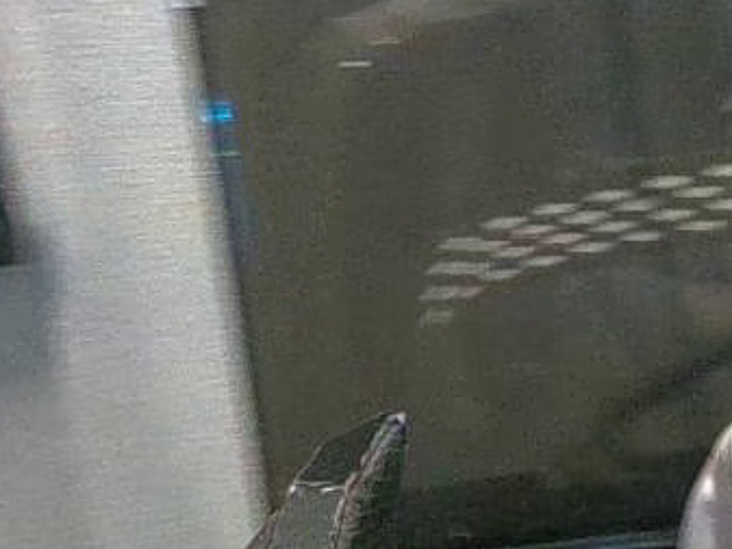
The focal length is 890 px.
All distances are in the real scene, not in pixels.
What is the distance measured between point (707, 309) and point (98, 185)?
1.259ft

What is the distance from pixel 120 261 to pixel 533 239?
30.4 cm

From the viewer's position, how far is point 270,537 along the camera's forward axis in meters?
0.09

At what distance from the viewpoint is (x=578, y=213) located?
368mm

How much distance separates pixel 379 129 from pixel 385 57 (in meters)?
0.03

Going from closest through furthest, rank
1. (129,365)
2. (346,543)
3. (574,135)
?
(346,543) < (574,135) < (129,365)

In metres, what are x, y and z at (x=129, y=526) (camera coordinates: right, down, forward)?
(-0.153, 0.164, 0.588)

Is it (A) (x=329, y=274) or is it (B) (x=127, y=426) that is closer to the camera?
(A) (x=329, y=274)

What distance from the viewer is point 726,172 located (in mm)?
351

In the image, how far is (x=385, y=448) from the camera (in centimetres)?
9.5

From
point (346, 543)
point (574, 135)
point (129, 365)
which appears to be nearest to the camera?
point (346, 543)

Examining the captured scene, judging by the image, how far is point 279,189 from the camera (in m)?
0.39

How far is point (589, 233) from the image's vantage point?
368mm

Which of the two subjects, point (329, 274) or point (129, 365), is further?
point (129, 365)

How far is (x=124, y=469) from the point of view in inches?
23.06

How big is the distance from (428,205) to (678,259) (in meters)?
0.11

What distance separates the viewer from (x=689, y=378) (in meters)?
0.36

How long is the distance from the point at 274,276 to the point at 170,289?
20.4 cm

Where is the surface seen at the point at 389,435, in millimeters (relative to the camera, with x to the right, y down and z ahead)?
(3, 18, 98)

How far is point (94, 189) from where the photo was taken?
0.58 meters

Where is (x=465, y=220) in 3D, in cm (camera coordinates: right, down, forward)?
(4.2, -2.3, 37.6)

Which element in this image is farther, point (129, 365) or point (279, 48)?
point (129, 365)

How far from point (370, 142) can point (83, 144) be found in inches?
10.43
